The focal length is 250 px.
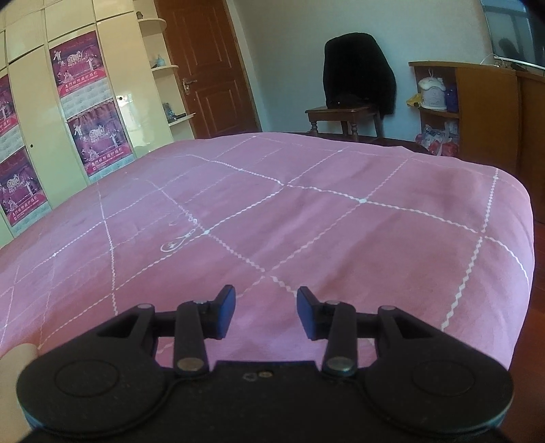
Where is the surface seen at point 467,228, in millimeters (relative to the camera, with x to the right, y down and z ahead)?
(188, -4, 186)

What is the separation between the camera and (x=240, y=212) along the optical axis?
34.3 cm

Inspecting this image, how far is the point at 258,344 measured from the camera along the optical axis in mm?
159

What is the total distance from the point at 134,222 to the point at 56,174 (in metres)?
1.535

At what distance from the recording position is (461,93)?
83.8 cm

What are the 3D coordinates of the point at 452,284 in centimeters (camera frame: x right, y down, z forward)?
(13.6, 3.8, 14.9)

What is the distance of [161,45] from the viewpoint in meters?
1.738

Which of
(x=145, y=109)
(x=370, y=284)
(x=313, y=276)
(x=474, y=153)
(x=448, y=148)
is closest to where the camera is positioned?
(x=370, y=284)

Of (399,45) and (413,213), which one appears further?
(399,45)

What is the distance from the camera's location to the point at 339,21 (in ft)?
4.746

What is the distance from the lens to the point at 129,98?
146.2cm

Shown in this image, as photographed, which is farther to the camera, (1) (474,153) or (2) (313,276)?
(1) (474,153)

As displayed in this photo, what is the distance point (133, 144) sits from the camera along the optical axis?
5.254 ft

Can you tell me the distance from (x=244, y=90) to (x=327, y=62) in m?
1.144

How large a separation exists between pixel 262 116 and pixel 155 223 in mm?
2618

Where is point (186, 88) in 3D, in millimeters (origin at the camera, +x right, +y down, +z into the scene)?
(-783, -1383, 2080)

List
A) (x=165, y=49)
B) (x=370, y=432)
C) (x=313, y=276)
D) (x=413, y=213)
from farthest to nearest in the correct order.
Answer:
(x=165, y=49)
(x=413, y=213)
(x=313, y=276)
(x=370, y=432)

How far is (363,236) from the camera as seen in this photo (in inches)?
8.93

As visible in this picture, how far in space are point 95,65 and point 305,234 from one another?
195.7 cm

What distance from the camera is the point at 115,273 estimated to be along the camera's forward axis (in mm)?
301

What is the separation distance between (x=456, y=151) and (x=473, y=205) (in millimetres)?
1285

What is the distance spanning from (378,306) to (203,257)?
19.0cm

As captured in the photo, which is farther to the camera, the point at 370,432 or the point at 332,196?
the point at 332,196
